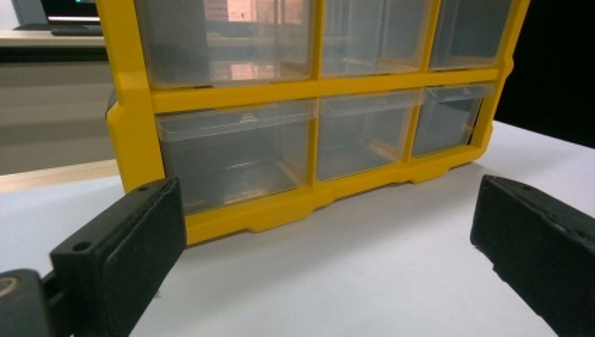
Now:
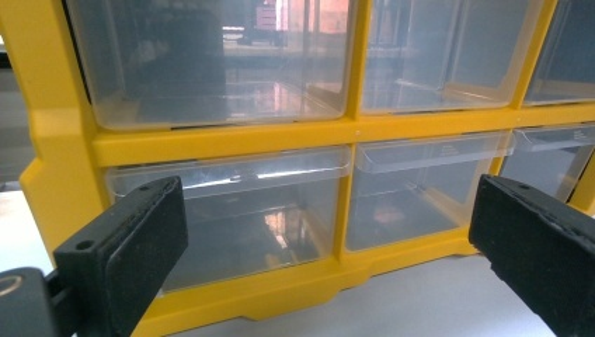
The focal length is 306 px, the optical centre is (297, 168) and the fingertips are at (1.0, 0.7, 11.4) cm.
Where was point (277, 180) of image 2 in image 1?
[267, 122]
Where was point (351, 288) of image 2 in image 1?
[321, 208]
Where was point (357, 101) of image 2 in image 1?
[318, 68]
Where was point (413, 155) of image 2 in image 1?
[358, 104]
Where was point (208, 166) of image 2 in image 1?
[220, 113]
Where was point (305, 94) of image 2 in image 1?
[278, 67]
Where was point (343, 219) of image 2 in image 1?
[313, 156]
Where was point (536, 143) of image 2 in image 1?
[439, 97]
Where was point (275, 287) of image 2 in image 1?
[268, 207]
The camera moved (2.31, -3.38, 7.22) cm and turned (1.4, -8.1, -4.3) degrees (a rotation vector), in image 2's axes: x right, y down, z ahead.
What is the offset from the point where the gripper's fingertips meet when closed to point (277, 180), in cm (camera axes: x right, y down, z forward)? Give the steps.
Match in image 1: (267, 122)
Lens distortion: small
Corrected for the turn = (267, 122) rotated by (-1.4, 8.1, 4.3) degrees = (314, 129)
Disparity in y = 129 - 180 = -51 px
Pixels from centre = 129 - 168 = -39 px
Depth = (focal length * move down - pixels from centre * move ahead) / disparity = (306 * (-3.38) - (-39) * 7.22) / (-51) = (-1034.28 - (-281.58)) / (-51) = -752.7 / (-51) = 14.8 cm
Right of the camera = (x - centre x) * depth / focal length = (277 - 297) * 14.8 / 306 = -1.0 cm
Down from the camera = (y - centre y) * depth / focal length = (180 - 168) * 14.8 / 306 = 0.6 cm
From the fingertips = (right, down, depth) - fingertips = (-1.0, 0.6, 14.8) - (1.0, 0.7, 11.4) = (-2.0, -0.1, 3.4) cm
If I closed now, would that point be between the fingertips? no
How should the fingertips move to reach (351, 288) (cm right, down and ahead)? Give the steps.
Match in image 1: (321, 208)
Lens distortion: small
Corrected for the turn = (321, 208) rotated by (-1.4, 8.1, 4.3) degrees = (362, 220)
Disparity in y = 220 - 288 = -68 px
Pixels from centre = 220 - 168 = 52 px
Depth = (focal length * move down - pixels from centre * move ahead) / disparity = (306 * (-3.38) - 52 * 7.22) / (-68) = (-1034.28 - 375.44) / (-68) = -1409.72 / (-68) = 20.7 cm
Right of the camera = (x - centre x) * depth / focal length = (351 - 297) * 20.7 / 306 = 3.7 cm
Down from the camera = (y - centre y) * depth / focal length = (288 - 168) * 20.7 / 306 = 8.1 cm
From the fingertips = (right, down, depth) - fingertips = (3.7, 8.1, 20.7) - (1.0, 0.7, 11.4) = (2.7, 7.4, 9.3) cm
If I closed now, would that point be between the fingertips? no
